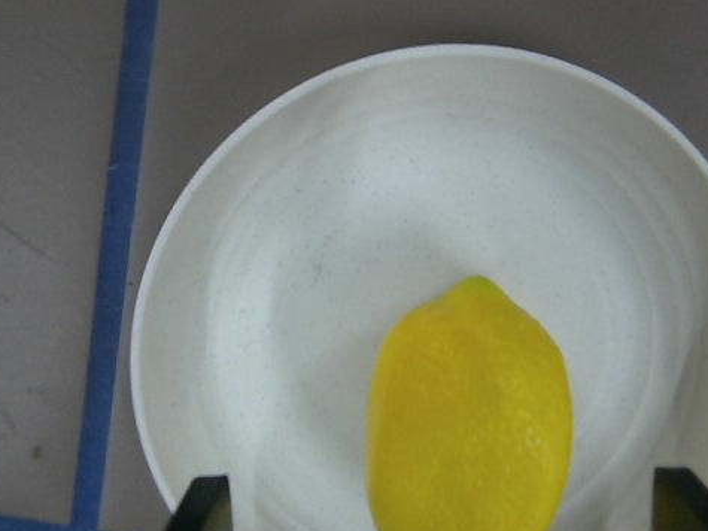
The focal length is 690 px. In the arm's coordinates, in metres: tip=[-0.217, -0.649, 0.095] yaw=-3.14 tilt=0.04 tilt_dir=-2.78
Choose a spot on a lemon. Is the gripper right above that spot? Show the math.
Lemon: at (468, 430)
Spot straight below the gripper: (427, 444)
Offset right in the image: about 0.011 m
Offset up in the image: about 0.004 m
Image right, in the arm's axes = (cos(yaw), sin(yaw)) = (cos(-3.14), sin(-3.14)) = (-1.000, -0.002)
Image up, in the arm's axes = (-sin(yaw), cos(yaw)) = (0.002, -1.000)
Move = offset right * image right + offset up * image up = 0.011 * (-1.000, -0.002) + 0.004 * (0.002, -1.000) = (-0.011, -0.004) m
Target = tip + move = (-0.217, -0.649) + (-0.011, -0.004) = (-0.228, -0.653) m
Distance to move = sqrt((-0.011)^2 + (-0.004)^2) = 0.012 m
Lined up (within 0.02 m)? 0.012 < 0.02, so yes
